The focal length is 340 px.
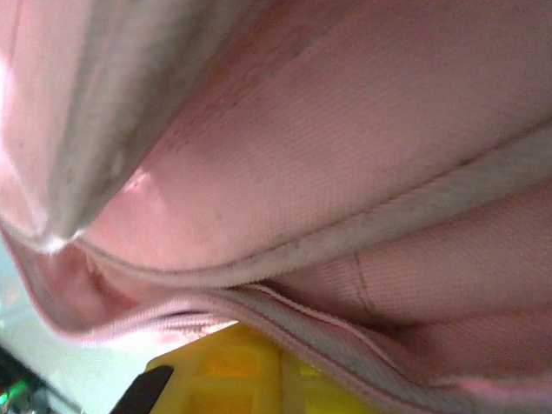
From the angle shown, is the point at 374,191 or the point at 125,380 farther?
the point at 125,380

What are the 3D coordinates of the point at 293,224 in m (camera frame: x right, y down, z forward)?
(0.004, 0.004, 0.079)

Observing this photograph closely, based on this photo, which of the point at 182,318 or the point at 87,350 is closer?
the point at 182,318

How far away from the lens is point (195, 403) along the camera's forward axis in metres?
0.060

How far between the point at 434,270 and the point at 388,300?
0.47 inches

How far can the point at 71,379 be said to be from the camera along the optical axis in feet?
0.890

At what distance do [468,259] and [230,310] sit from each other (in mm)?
56

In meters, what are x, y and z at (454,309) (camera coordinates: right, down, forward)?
(0.038, 0.022, 0.073)

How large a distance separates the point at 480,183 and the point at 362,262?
29 millimetres

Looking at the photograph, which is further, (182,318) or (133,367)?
(133,367)

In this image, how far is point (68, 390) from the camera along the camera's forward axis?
282 millimetres

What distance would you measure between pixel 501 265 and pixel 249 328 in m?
0.055

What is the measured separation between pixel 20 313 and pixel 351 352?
32.2 centimetres

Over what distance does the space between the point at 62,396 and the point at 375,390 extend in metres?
0.339

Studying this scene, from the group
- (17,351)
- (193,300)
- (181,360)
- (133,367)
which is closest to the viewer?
(181,360)

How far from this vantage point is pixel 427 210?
2.61 inches

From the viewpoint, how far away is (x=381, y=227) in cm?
7.1

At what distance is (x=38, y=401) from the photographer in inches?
12.60

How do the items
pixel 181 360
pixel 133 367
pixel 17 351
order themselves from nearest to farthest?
pixel 181 360, pixel 133 367, pixel 17 351

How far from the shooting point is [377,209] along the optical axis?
0.070 metres

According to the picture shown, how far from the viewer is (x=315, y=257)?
78 millimetres

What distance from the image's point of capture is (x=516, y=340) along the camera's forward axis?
70mm

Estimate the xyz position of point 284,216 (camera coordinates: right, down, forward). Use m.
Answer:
(0.002, 0.002, 0.079)
